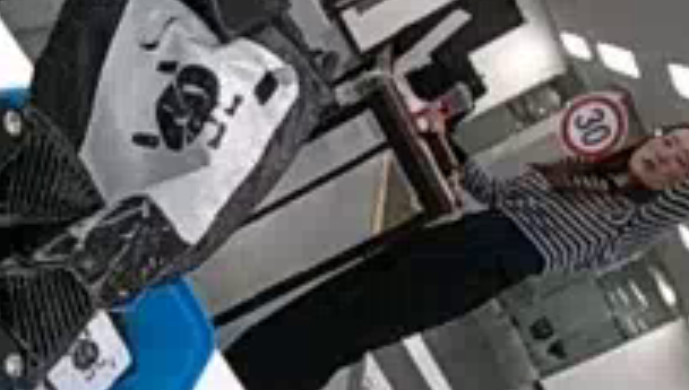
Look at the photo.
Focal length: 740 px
the spot at pixel (341,289) z-depth: 2.0 m
greater camera distance (the spot at pixel (575,127), the spot at pixel (507,262)): the spot at pixel (575,127)
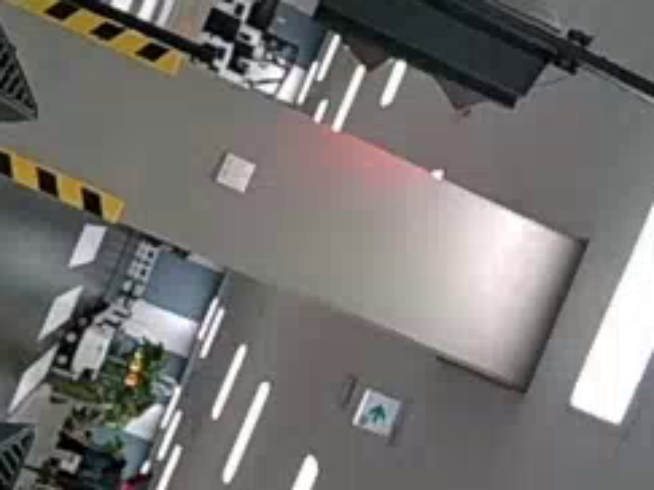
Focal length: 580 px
the spot at pixel (434,335) z-depth: 2.5 m
greater camera distance (the spot at pixel (60,17), the spot at pixel (44,399)): the spot at pixel (44,399)
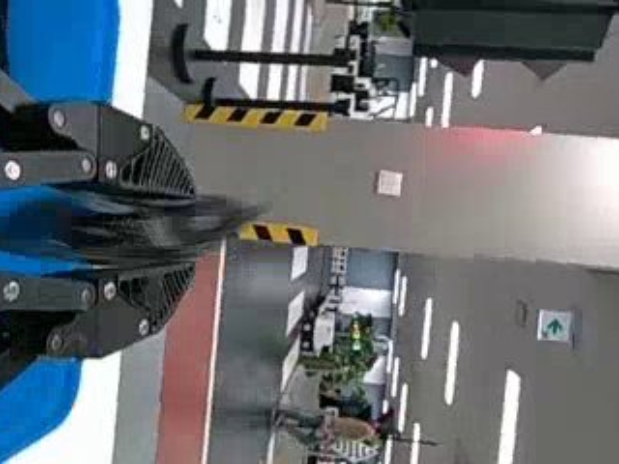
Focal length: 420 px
the spot at pixel (343,211) z-depth: 2.2 m
greater camera distance (the spot at pixel (534,298), the spot at pixel (542,254)): the spot at pixel (534,298)
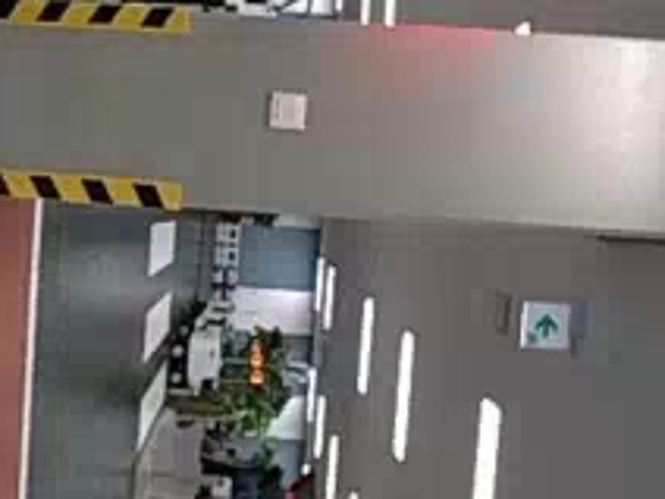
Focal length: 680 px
the spot at pixel (145,296) z-depth: 6.7 m
greater camera distance (the spot at pixel (14,387), the spot at pixel (327,45)): the spot at pixel (14,387)
